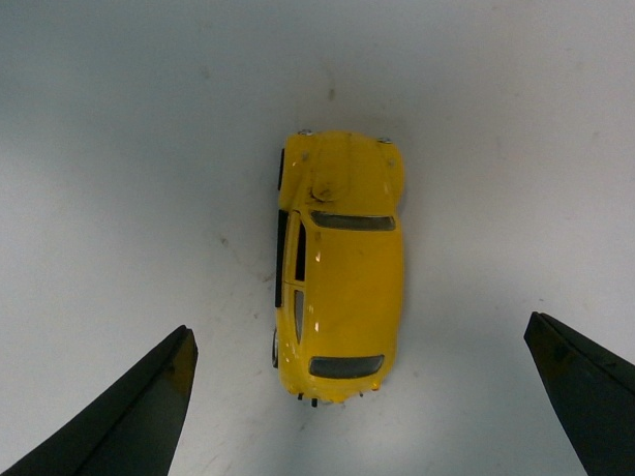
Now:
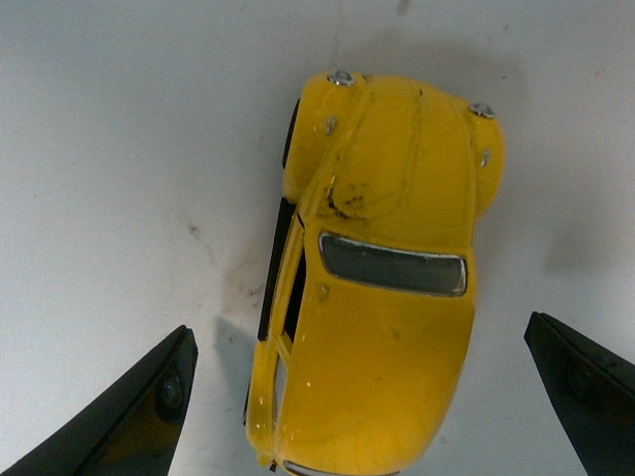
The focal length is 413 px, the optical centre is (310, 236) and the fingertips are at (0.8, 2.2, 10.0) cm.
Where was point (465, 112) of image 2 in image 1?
[376, 142]
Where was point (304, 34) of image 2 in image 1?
[276, 115]
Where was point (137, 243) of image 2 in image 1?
[186, 252]
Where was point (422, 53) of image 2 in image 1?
[345, 118]
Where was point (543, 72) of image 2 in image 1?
[416, 121]
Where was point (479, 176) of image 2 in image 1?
[390, 173]
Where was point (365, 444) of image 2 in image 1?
[357, 328]
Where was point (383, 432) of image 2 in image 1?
[365, 318]
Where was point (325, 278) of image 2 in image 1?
[317, 229]
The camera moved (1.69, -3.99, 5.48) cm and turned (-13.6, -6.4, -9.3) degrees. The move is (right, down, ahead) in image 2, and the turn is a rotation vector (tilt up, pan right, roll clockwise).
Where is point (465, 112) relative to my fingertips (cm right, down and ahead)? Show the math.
Same point in image 1: (376, 142)
Lens distortion: small
With the camera's turn undone = (376, 142) rotated by (13.6, 6.4, 9.3) degrees = (457, 45)
Disparity in y = 45 − 112 = -67 px
Pixels from centre = 45 − 236 = -191 px
Depth = (focal length × move down − pixels from centre × move ahead) / disparity = (413 × (-3.99) − (-191) × 5.48) / (-67) = (-1647.87 − (-1046.68)) / (-67) = -601.19 / (-67) = 9.0 cm
Right of the camera = (x − centre x) × depth / focal length = (465 − 310) × 9.0 / 413 = 3.4 cm
Down from the camera = (y − centre y) × depth / focal length = (112 − 236) × 9.0 / 413 = -2.7 cm
From the fingertips = (right, down, depth) − fingertips = (3.4, -2.7, 9.0) − (0.8, 2.2, 10.0) = (2.6, -4.9, -1.0) cm
Between the fingers? no
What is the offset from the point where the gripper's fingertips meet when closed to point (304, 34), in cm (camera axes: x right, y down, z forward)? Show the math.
Same point in image 1: (276, 115)
Lens distortion: small
With the camera's turn undone = (276, 115) rotated by (13.6, 6.4, 9.3) degrees = (352, -2)
Disparity in x = 352 − 304 = 48 px
Pixels from centre = 352 − 310 = 42 px
Depth = (focal length × move right − pixels from centre × move ahead) / disparity = (413 × 1.69 − 42 × 5.48) / 48 = (697.97 − 230.16) / 48 = 467.81 / 48 = 9.7 cm
Right of the camera = (x − centre x) × depth / focal length = (304 − 310) × 9.7 / 413 = -0.1 cm
Down from the camera = (y − centre y) × depth / focal length = (34 − 236) × 9.7 / 413 = -4.7 cm
From the fingertips = (right, down, depth) − fingertips = (-0.1, -4.7, 9.7) − (0.8, 2.2, 10.0) = (-0.9, -6.9, -0.3) cm
Between the fingers? no
